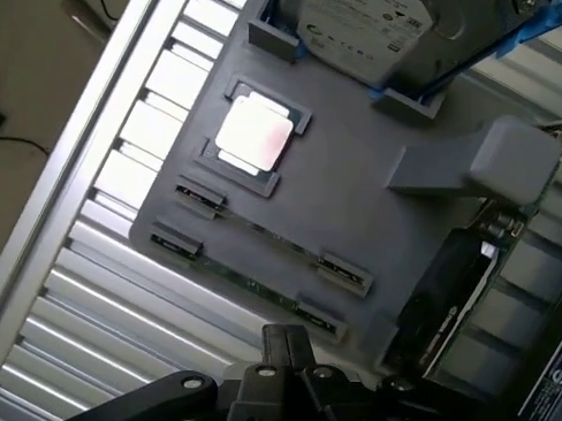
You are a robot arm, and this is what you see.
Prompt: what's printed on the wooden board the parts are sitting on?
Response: The board isn't wooden, it's plain grey.

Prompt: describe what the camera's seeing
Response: A black gripper is over a grey fixture board holding computer parts, including a shiny processor, two thin memory sticks and a hard drive, on a slotted metal surface.

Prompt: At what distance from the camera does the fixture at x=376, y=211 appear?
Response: About 31.6 centimetres.

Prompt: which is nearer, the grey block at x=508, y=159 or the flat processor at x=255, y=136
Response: The grey block.

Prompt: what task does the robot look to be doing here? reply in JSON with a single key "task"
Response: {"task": "handling computer parts on a fixture board"}

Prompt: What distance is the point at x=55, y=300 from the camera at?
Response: About 31.8 centimetres.

